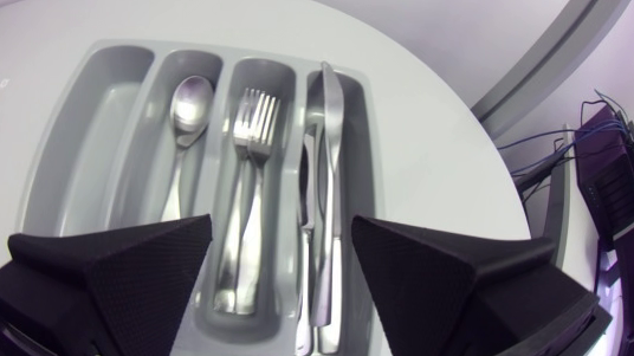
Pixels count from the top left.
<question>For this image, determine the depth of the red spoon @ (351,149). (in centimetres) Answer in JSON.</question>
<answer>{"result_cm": null}</answer>
<question>What distance is the point at (293,59) from the camera at in centimetres? Answer in JSON.</question>
<answer>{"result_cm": 22.8}</answer>
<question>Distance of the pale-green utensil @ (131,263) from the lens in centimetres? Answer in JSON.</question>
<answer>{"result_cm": null}</answer>
<question>depth of the spoon @ (188,107)
(in centimetres) Answer in JSON.</question>
<answer>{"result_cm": 21.7}</answer>
